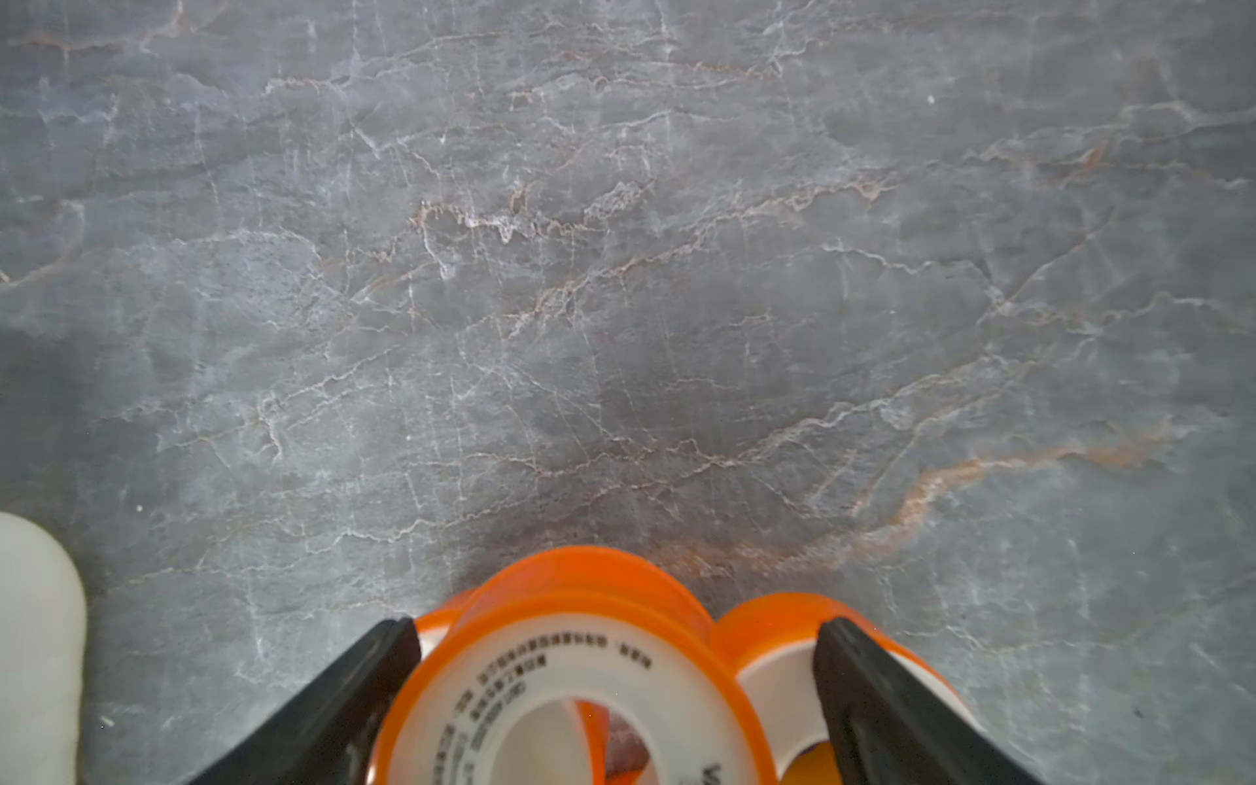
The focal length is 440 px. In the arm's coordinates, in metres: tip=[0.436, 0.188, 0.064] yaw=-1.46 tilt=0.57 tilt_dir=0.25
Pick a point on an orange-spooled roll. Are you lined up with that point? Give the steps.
Orange-spooled roll: at (564, 672)
Going straight down, the gripper lands at: (617, 641)
Offset right in the image ~ -0.008 m
Offset up in the image ~ 0.003 m
Image right, in the arm's axes = (cos(yaw), sin(yaw)) = (cos(-1.46), sin(-1.46)) = (0.111, -0.994)
Image up, in the arm's axes = (-sin(yaw), cos(yaw)) = (0.994, 0.111)
Move = offset right * image right + offset up * image up = -0.008 * (0.111, -0.994) + 0.003 * (0.994, 0.111) = (0.002, 0.008) m
New position = tip + move = (0.436, 0.188) + (0.002, 0.008) = (0.438, 0.196) m
Distance to move = sqrt(0.002**2 + 0.008**2) = 0.008 m
Lined up (within 0.02 m)? 0.008 < 0.02, so yes
